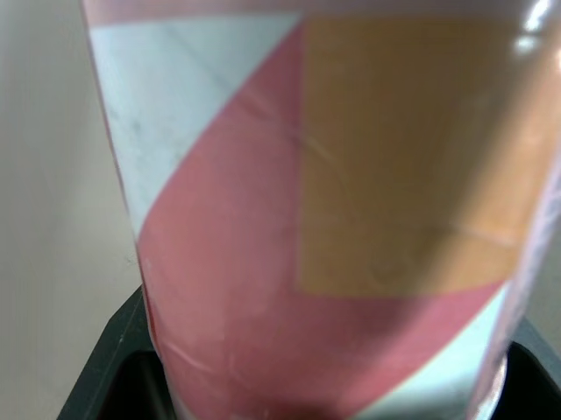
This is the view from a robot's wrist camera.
Which one is more in the foreground, point <529, 137> or point <319, 67>? point <319, 67>
Please compute the straight-line distance between point <529, 137> and point <483, 172>. 0.035 metres
Let me know the depth of point <342, 271>. 0.050 metres
what depth is point <483, 172> at 0.061 metres
